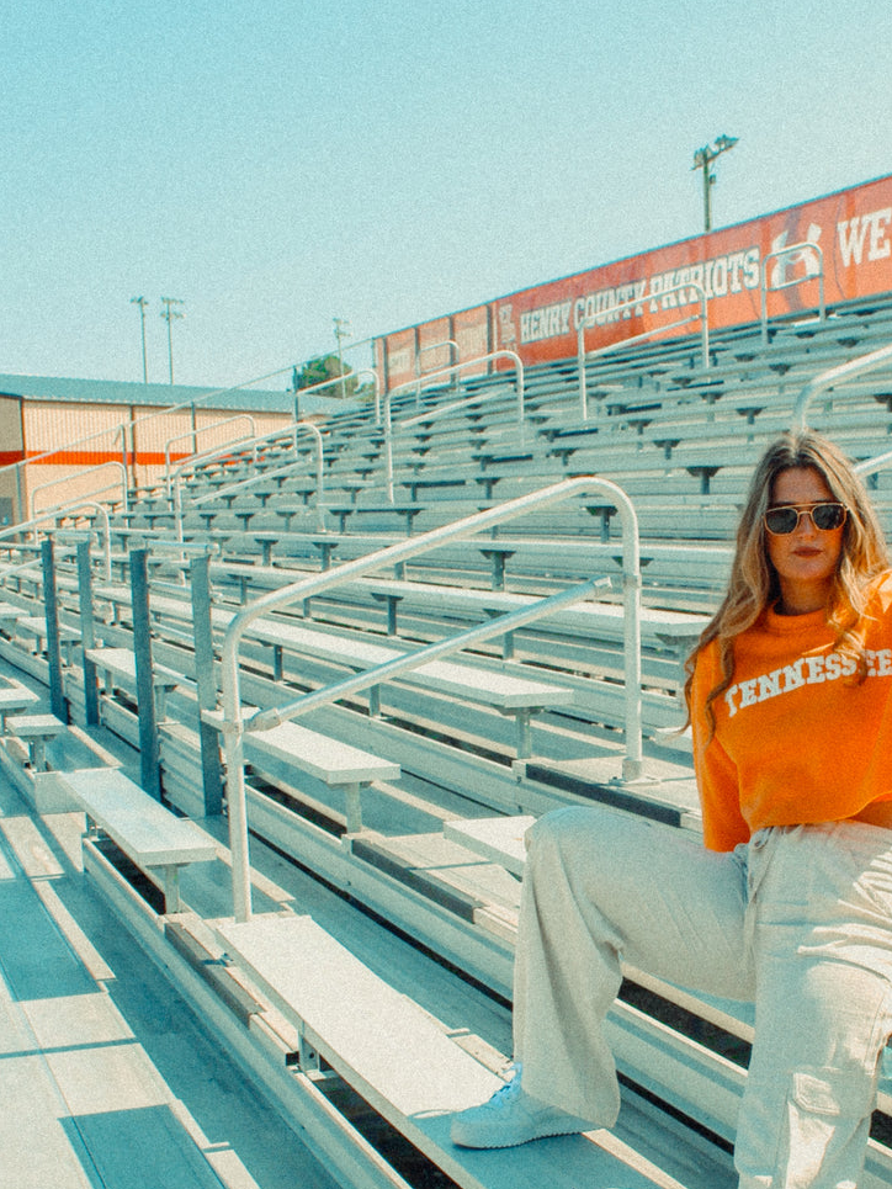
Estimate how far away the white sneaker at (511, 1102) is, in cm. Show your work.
Opposite edges: (454, 1144), (580, 1118)
True span across the line of sight ≈ 18.4 cm
Span in pixels = sqrt((580 - 454)^2 + (1144 - 1118)^2) = 129 px
Focal length ≈ 1600 px
Distance = focal length * true span / span in pixels = 1600 * 18.4 / 129 = 228.2 cm
